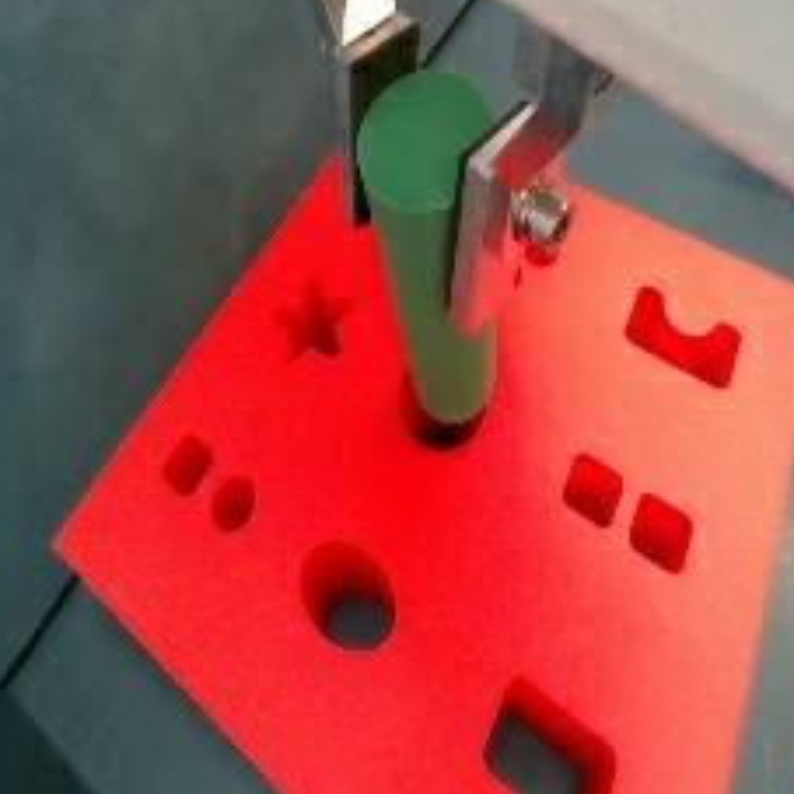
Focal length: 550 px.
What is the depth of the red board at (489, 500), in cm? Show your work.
Real size ≈ 24.4 cm
Endpoints: (134, 433), (773, 555)
Size in the image = √((773 - 134)² + (555 - 433)²) = 651 px
Depth = focal length · real size / size in the image = 550 · 24.4 / 651 = 20.6 cm
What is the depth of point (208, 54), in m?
0.301
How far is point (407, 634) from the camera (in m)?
0.186
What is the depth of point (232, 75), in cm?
30.9
